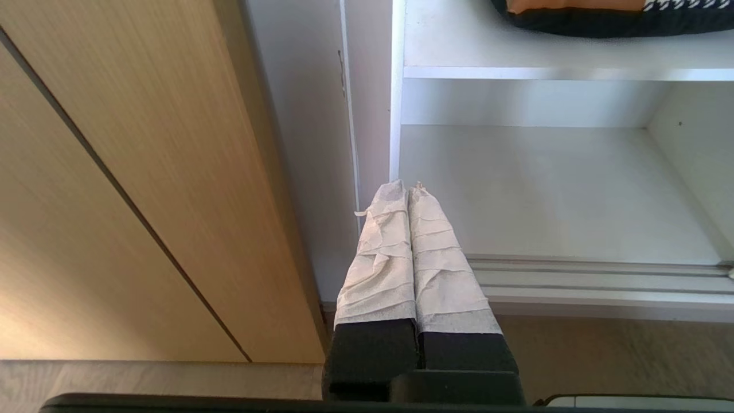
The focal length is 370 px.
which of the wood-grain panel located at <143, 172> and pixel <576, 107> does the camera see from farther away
pixel <576, 107>
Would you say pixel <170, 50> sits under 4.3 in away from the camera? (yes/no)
no
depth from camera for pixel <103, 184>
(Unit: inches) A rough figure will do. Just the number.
13
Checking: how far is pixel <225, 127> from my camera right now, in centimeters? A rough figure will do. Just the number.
28
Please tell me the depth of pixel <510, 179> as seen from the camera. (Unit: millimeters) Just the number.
1096
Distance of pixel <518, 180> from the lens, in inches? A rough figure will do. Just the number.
43
